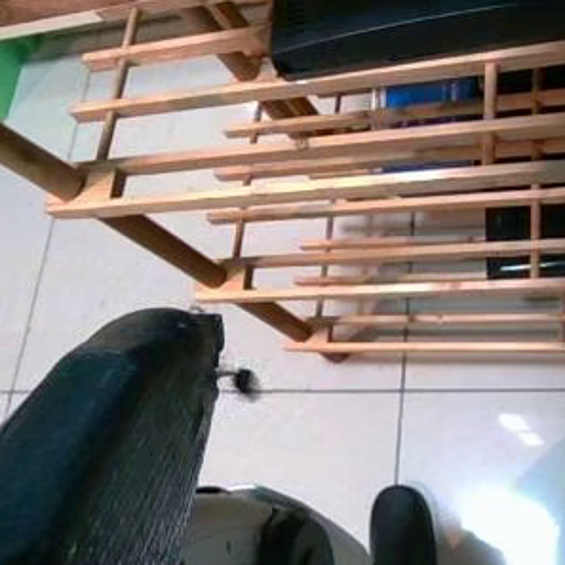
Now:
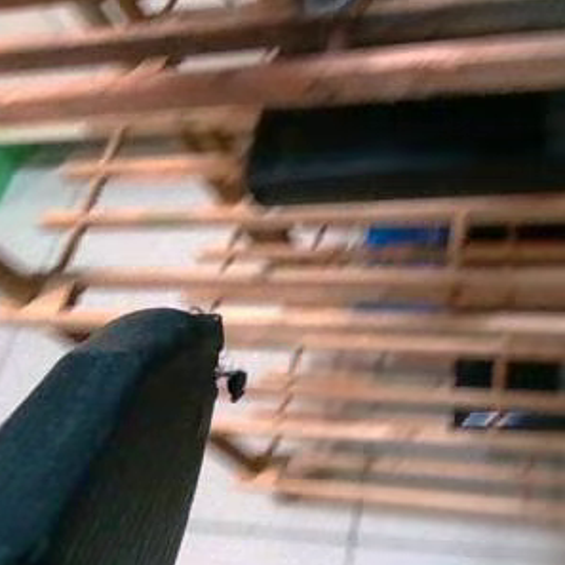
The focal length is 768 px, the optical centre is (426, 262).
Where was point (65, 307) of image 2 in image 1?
[112, 194]
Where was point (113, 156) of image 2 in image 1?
[132, 40]
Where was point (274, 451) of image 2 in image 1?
[323, 312]
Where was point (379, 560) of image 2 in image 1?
[427, 407]
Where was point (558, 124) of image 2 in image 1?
out of view
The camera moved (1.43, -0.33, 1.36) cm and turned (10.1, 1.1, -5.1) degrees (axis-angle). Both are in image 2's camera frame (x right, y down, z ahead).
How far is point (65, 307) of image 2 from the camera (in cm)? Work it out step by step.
Same point in image 1: (112, 194)
Lens distortion: small
Without the rotation = (112, 194) rotated by (-10.1, -1.1, 5.1) degrees = (97, 301)
Parallax in x = 97 - 65 = 32 px
Pixels from centre = 97 - 426 = -329 px
Depth = (focal length · move right - pixels from centre · move ahead) / parallax = (768 · 1.43 - (-329) · 1.36) / 32 = (1098.24 - (-447.44)) / 32 = 1545.68 / 32 = 48.3 cm
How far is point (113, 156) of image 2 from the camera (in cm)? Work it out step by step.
Same point in image 1: (132, 40)
Lens distortion: small
Without the rotation = (132, 40) rotated by (-10.1, -1.1, 5.1) degrees = (141, 155)
Parallax in x = 141 - 113 = 28 px
Pixels from centre = 141 - 426 = -285 px
Depth = (focal length · move right - pixels from centre · move ahead) / parallax = (768 · 1.43 - (-285) · 1.36) / 28 = (1098.24 - (-387.6)) / 28 = 1485.84 / 28 = 53.1 cm
